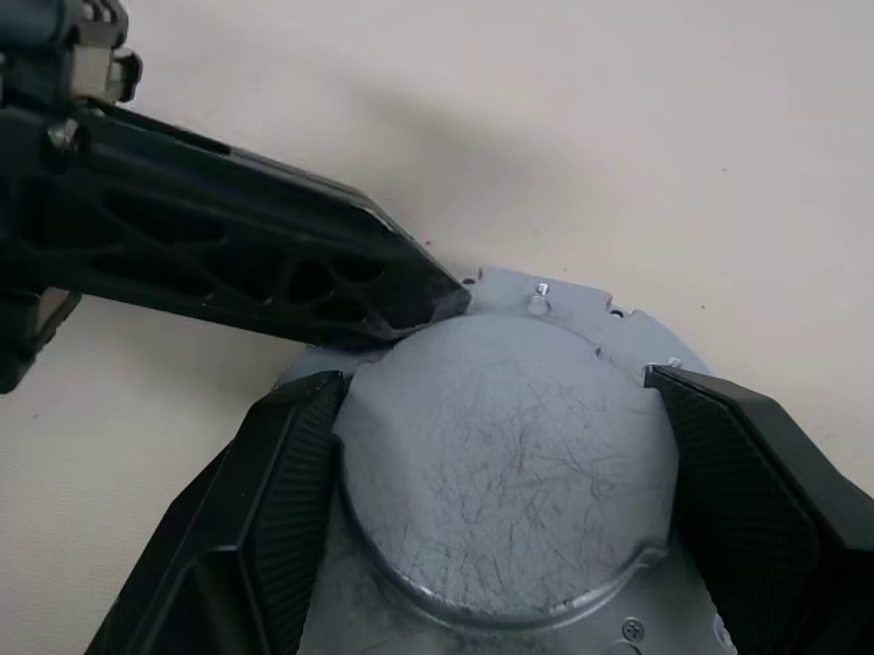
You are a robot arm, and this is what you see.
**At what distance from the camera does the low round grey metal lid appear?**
8.4cm

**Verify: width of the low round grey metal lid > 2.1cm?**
yes

